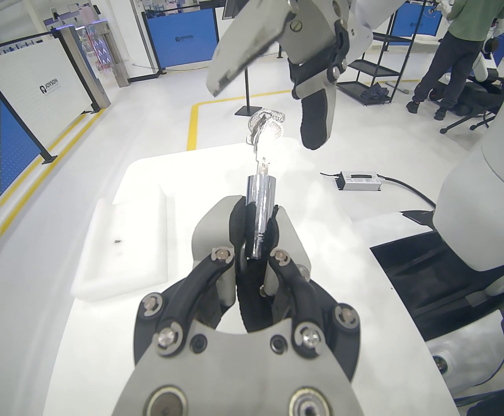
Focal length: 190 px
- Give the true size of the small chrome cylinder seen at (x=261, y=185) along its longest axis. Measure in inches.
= 2.0
